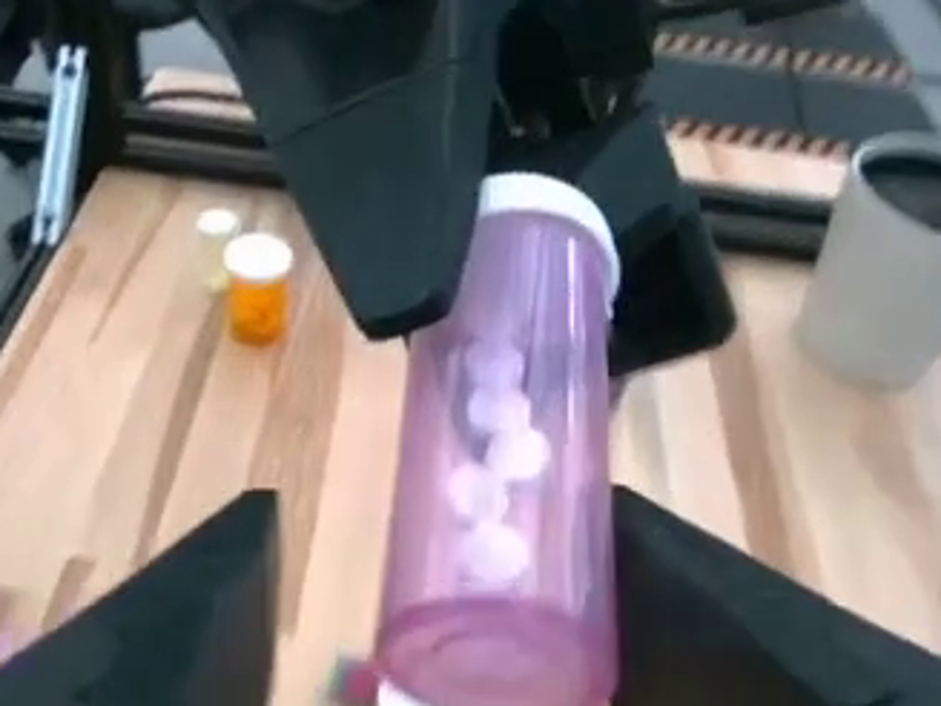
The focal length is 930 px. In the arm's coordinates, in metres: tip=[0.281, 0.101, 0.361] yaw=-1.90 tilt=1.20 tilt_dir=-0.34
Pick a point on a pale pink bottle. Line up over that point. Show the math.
Pale pink bottle: pixel (494, 627)
Spot straight below the gripper: (430, 528)
Error right in the picture ~ 0.004 m
Error up in the picture ~ -0.020 m
Picture right, in the arm's axes = (cos(yaw), sin(yaw)) = (cos(-1.90), sin(-1.90)) = (-0.323, -0.946)
Picture up, in the arm's axes = (-sin(yaw), cos(yaw)) = (0.946, -0.323)
Move = error right * picture right + error up * picture up = 0.004 * (-0.323, -0.946) + (-0.020) * (0.946, -0.323) = (-0.020, 0.003) m
Target = tip + move = (0.281, 0.101) + (-0.020, 0.003) = (0.261, 0.104) m
Length of the move = sqrt((-0.020)**2 + 0.003**2) = 0.02022 m
Lined up to begin with (within 0.02 m)? 0.02022 >= 0.02, so no
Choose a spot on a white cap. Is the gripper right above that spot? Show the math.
White cap: pixel (520, 190)
Spot straight below the gripper: (430, 528)
Error right in the picture ~ 0.012 m
Error up in the picture ~ 0.038 m
Picture right, in the arm's axes = (cos(yaw), sin(yaw)) = (cos(-1.90), sin(-1.90)) = (-0.323, -0.946)
Picture up, in the arm's axes = (-sin(yaw), cos(yaw)) = (0.946, -0.323)
Move = error right * picture right + error up * picture up = 0.012 * (-0.323, -0.946) + 0.038 * (0.946, -0.323) = (0.032, -0.024) m
Target = tip + move = (0.281, 0.101) + (0.032, -0.024) = (0.313, 0.077) m
Length of the move = sqrt(0.032**2 + (-0.024)**2) = 0.040 m
Lined up (within 0.02 m)? 0.040 >= 0.02, so no
